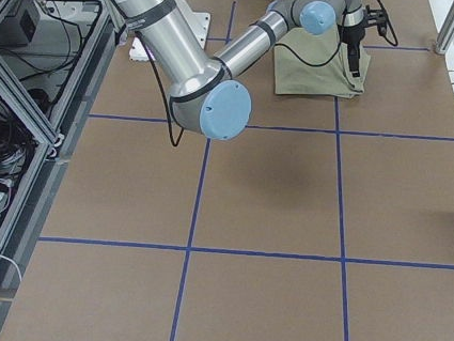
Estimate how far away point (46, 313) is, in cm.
93.4
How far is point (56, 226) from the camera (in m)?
1.06
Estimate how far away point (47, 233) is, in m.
1.04
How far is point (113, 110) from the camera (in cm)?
128.3
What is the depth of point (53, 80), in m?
2.34
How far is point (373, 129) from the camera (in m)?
1.25
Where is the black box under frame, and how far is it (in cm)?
(18, 29), 244.9 cm
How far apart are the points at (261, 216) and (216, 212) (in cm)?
12.4
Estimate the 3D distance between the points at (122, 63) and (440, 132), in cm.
110.1
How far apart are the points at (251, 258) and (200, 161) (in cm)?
32.8
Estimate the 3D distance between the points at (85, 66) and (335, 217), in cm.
203.0
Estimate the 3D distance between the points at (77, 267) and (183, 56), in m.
0.65
